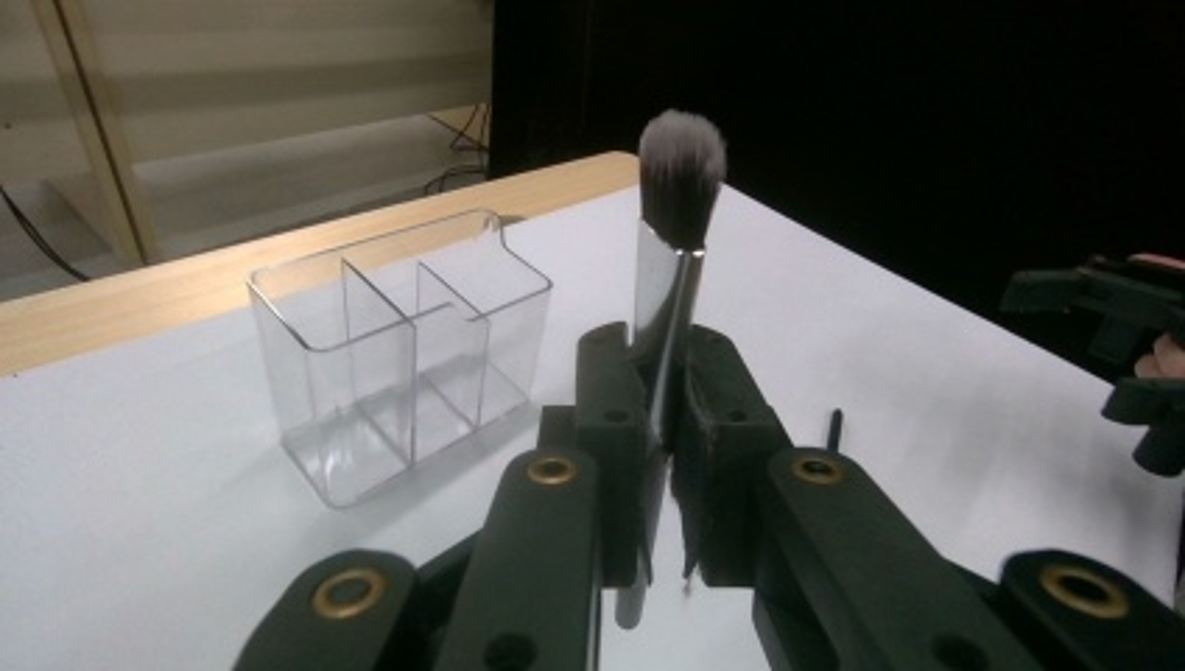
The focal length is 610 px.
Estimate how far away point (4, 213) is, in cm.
122.8
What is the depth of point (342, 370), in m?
0.236
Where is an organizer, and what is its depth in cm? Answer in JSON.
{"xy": [401, 317], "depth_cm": 25.3}
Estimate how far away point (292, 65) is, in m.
1.379
